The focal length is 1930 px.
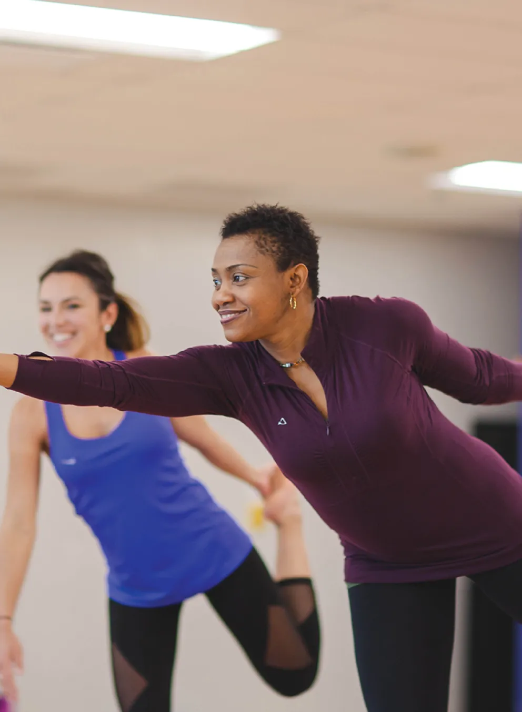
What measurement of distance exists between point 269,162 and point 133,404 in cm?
357

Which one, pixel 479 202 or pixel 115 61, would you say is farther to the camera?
pixel 479 202

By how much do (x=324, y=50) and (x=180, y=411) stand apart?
58.2 inches

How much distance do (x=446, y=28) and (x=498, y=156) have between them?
2.39 metres

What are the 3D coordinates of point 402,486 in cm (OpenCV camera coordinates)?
(27, 25, 375)

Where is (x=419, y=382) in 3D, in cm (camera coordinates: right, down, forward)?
(32, 5, 389)

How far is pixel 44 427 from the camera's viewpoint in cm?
553

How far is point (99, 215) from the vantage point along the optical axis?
27.7 ft

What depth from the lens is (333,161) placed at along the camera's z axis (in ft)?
23.3

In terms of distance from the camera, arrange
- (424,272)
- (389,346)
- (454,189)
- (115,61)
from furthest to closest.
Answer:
(424,272), (454,189), (115,61), (389,346)

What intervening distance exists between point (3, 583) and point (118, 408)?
75.0 inches

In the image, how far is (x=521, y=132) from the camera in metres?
6.36

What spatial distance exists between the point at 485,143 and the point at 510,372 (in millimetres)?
2676

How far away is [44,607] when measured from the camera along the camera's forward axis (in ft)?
26.9

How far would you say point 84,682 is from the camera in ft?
27.4

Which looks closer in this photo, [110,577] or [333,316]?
[333,316]

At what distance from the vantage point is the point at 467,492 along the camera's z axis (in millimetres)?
3840

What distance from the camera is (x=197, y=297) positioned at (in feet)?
29.0

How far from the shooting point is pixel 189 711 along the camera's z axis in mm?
8697

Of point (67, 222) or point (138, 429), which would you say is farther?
point (67, 222)

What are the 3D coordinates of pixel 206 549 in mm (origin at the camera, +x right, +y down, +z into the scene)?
(-156, 553, 5512)

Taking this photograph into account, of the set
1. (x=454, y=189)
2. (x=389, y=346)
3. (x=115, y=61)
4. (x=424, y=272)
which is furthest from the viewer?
(x=424, y=272)

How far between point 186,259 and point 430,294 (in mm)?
1534
